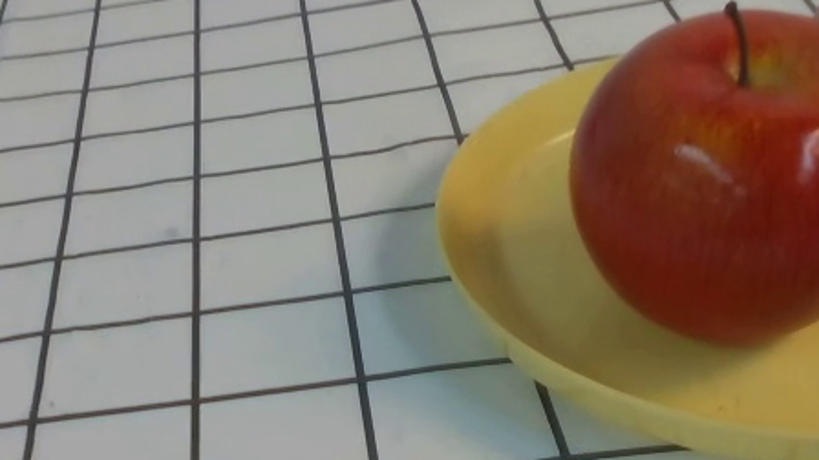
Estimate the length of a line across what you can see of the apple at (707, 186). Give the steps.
Real size ≈ 8.1 cm
Edge pixels: (707, 15), (707, 342)
Apparent size = 342 − 15 = 327 px
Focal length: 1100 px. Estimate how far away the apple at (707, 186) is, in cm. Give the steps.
Depth = focal length × real size ÷ apparent size = 1100 × 8.1 ÷ 327 = 27.2 cm
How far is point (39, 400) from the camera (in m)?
0.34
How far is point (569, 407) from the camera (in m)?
0.30
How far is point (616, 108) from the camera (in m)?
0.28
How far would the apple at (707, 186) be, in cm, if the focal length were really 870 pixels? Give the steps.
Depth = focal length × real size ÷ apparent size = 870 × 8.1 ÷ 327 = 21.6 cm
